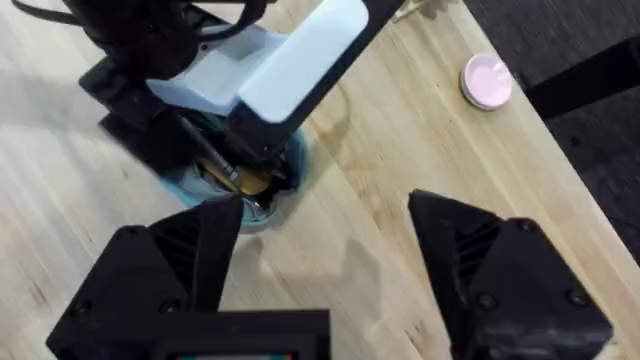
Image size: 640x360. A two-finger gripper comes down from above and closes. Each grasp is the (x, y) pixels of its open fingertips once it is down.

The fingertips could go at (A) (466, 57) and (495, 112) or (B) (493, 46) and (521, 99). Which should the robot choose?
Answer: A

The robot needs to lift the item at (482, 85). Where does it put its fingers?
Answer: [[465, 58], [498, 110]]

